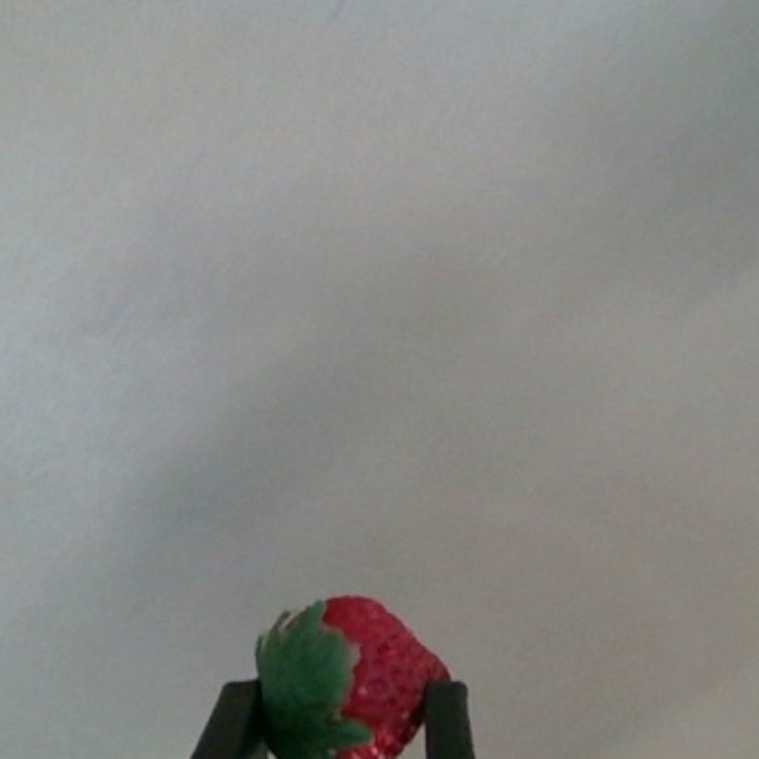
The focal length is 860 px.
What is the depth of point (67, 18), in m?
0.257
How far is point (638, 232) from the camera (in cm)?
27.5
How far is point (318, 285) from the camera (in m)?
0.286
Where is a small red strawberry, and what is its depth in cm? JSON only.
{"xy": [351, 685], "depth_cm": 14.4}
